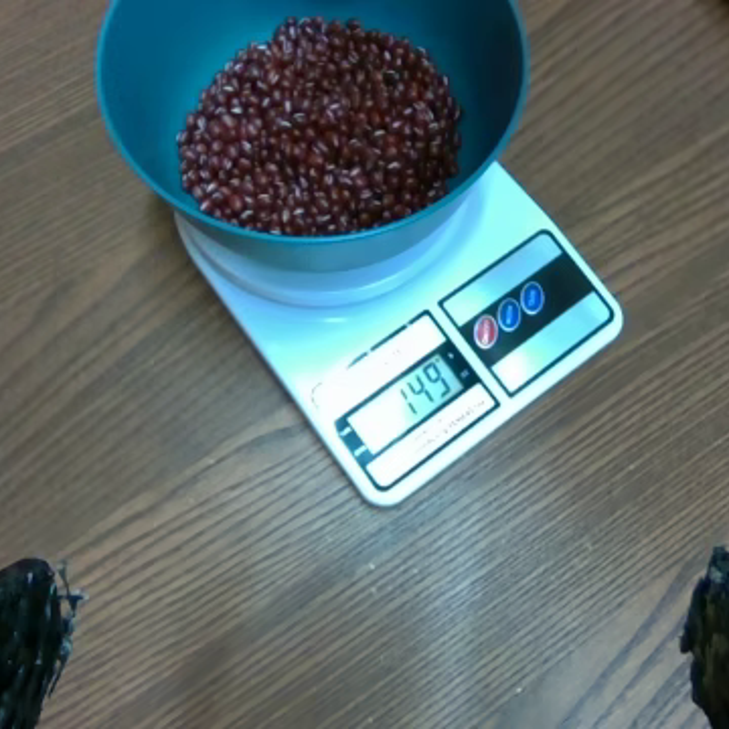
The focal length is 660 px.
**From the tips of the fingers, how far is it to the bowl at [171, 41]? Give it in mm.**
277 mm

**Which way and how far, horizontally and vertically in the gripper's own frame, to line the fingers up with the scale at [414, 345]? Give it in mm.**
right 14 mm and down 52 mm

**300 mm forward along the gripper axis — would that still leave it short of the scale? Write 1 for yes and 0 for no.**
0

